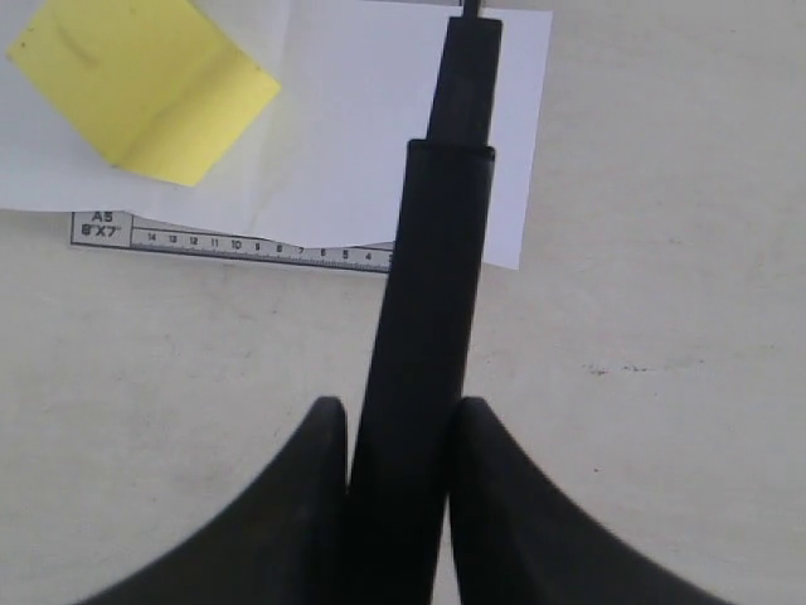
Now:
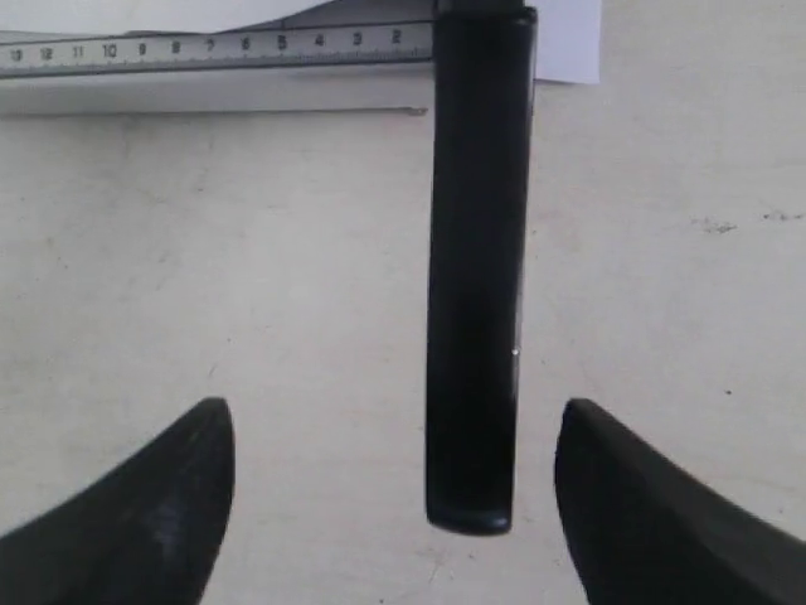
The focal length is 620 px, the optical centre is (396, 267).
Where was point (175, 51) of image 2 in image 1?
[277, 248]
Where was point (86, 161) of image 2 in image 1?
[196, 285]
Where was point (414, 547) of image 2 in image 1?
hidden
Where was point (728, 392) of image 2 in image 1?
[595, 470]
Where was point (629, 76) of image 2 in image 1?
[551, 272]
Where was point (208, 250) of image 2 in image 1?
[277, 352]
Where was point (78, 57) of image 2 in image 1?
[213, 243]
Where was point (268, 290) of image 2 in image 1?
[317, 382]
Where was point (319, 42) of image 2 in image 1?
[367, 256]
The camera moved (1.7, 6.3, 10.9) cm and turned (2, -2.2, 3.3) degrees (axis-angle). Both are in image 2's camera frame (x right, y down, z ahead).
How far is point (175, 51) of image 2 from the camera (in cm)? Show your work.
In image 1: (277, 248)
Lens distortion: small
Corrected for the turn = (277, 248) rotated by (-2, 2.2, -3.3) degrees = (301, 276)
Shift in y = 276 - 51 = 225 px
Pixels from centre = 276 - 267 = 9 px
Depth = (focal length × move down - pixels from centre × move ahead) / shift = (620 × 6.3 - 9 × 10.9) / 225 = (3906 - 98.1) / 225 = 3807.9 / 225 = 16.9 cm
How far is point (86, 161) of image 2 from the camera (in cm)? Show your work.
In image 1: (196, 285)
Lens distortion: small
Corrected for the turn = (196, 285) rotated by (-2, 2.2, -3.3) degrees = (224, 317)
Shift in y = 317 - 161 = 156 px
Pixels from centre = 317 - 267 = 50 px
Depth = (focal length × move down - pixels from centre × move ahead) / shift = (620 × 6.3 - 50 × 10.9) / 156 = (3906 - 545) / 156 = 3361 / 156 = 21.5 cm
